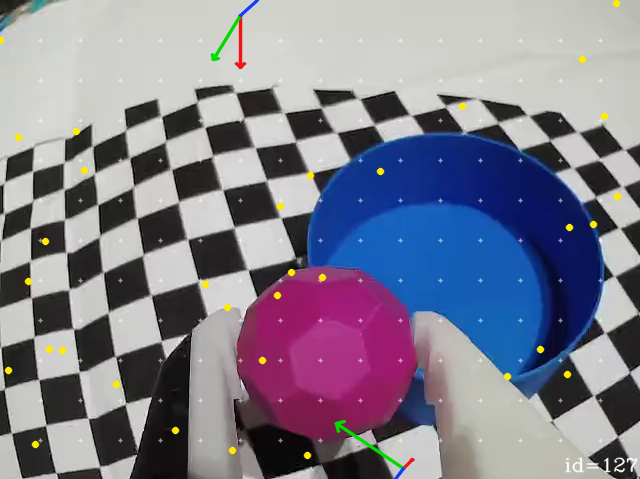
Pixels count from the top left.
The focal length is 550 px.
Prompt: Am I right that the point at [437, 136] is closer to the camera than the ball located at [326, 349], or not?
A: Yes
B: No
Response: B

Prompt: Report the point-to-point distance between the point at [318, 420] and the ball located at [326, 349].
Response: 0.015 metres

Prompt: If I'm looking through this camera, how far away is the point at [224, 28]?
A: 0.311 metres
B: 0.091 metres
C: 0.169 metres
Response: A

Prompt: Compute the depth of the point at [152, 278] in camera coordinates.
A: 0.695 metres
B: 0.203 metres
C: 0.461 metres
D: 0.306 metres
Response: B

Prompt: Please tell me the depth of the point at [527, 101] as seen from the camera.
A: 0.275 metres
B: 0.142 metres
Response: A

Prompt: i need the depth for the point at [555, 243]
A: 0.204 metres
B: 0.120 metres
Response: A

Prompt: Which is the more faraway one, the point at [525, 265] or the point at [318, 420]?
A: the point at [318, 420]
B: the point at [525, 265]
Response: B

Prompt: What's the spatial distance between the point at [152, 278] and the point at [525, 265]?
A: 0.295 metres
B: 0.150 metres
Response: B

